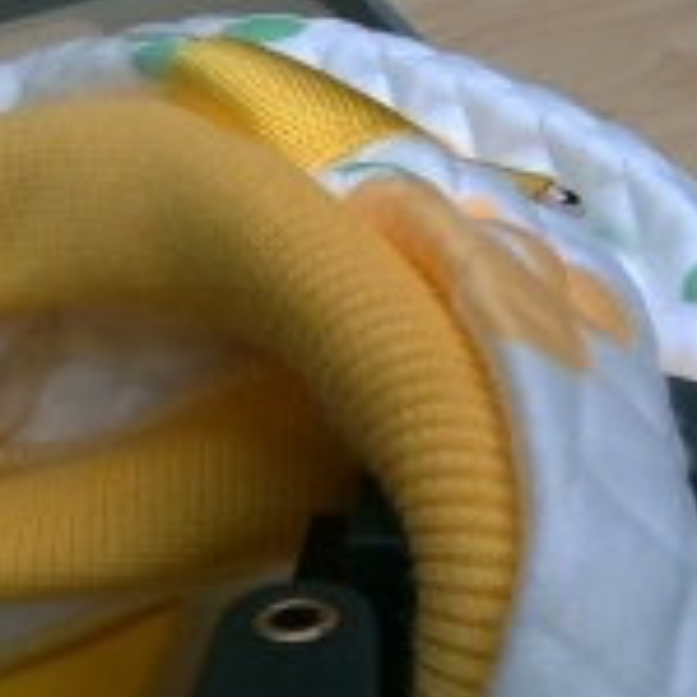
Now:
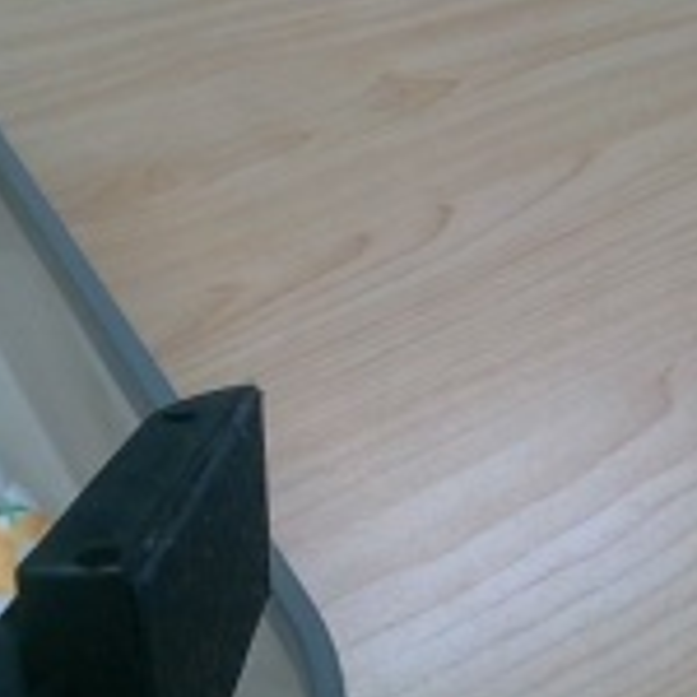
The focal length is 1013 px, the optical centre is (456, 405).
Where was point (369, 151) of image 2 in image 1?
[670, 131]
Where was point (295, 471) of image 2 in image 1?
hidden
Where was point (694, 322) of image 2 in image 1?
out of view
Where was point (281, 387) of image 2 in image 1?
hidden
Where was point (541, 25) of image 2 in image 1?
out of view
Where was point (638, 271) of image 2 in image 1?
out of view
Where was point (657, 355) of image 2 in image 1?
out of view
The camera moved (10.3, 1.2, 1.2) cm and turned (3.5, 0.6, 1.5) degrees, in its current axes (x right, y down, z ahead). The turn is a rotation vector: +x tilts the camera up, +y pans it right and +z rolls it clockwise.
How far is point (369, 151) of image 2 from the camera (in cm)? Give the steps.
In image 1: (670, 131)
Lens distortion: small
Without the rotation = (670, 131) rotated by (-3.5, -0.6, -1.5) degrees = (650, 192)
Shift in x = 650 - 369 = 281 px
Pixels from centre = 650 - 456 = 194 px
Depth = (focal length * move right - pixels from centre * move ahead) / shift = (1013 * 10.3 - 194 * 1.2) / 281 = (10433.9 - 232.8) / 281 = 10201.1 / 281 = 36.3 cm
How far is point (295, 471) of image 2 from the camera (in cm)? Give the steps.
In image 1: hidden, so can't triangulate
Depth by eye ≈ 27.2 cm
